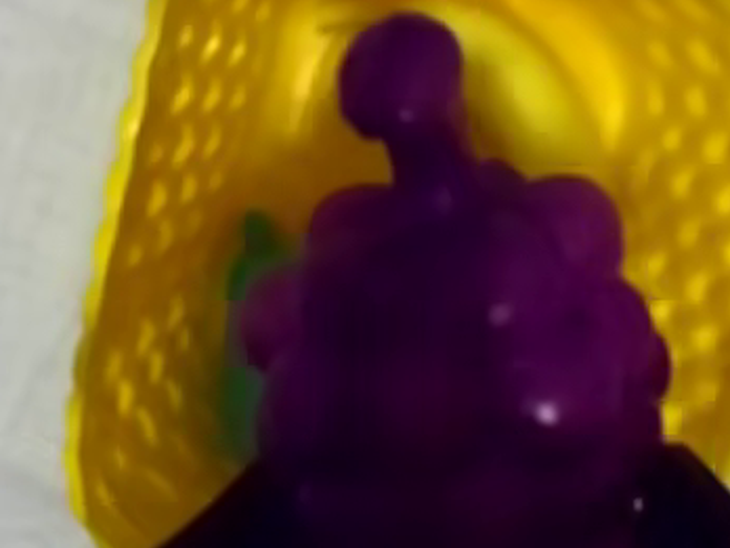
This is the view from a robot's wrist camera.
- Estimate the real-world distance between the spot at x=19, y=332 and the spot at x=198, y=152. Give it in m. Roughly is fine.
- Roughly 0.12 meters in a straight line.
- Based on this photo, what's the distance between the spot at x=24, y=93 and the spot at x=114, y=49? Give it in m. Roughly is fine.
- I'd say 0.04 meters.
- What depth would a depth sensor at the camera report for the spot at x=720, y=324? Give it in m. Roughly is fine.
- It's about 0.23 meters away.
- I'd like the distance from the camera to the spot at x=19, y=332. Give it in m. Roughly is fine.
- It's 0.29 meters away.
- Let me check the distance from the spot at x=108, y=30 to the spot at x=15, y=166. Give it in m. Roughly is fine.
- About 0.06 meters apart.
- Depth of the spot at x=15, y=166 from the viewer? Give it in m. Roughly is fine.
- Maybe 0.28 meters.
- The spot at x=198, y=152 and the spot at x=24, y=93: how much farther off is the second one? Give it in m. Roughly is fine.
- It's 0.05 meters farther away.
